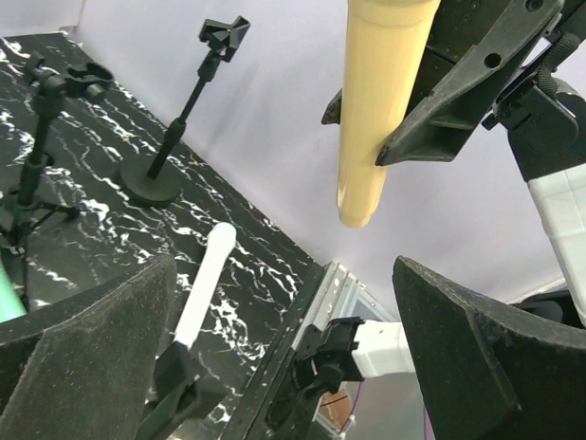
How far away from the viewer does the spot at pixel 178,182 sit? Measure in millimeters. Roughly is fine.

680

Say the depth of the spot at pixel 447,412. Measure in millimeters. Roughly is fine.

102

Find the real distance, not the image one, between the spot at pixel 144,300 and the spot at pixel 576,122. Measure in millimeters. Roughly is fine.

327

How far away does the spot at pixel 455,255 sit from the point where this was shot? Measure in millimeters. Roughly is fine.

729

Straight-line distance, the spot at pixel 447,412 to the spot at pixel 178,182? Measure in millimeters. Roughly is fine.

642

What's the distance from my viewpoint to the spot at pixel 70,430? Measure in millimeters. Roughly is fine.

79

